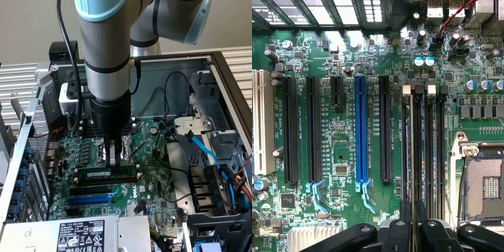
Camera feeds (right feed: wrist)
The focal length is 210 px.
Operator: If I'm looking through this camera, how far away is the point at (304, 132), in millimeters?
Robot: 192 millimeters.
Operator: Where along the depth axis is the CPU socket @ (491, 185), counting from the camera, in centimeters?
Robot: 18 centimeters.
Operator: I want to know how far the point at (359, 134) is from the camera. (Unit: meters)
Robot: 0.18 meters.
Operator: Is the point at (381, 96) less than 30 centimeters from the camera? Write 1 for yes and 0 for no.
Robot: 1
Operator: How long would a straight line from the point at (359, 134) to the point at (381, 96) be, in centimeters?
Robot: 4 centimeters.
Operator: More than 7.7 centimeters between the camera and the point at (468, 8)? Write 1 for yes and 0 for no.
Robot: 1
